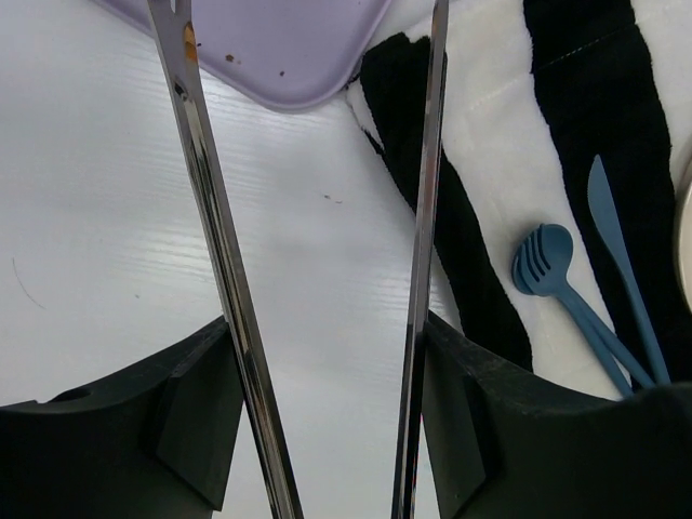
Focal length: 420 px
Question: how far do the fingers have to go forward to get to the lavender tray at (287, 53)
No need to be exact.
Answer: 13cm

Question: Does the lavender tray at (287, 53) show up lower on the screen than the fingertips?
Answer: no

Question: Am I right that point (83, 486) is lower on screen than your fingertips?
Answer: yes

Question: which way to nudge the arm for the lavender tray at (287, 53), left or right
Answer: left

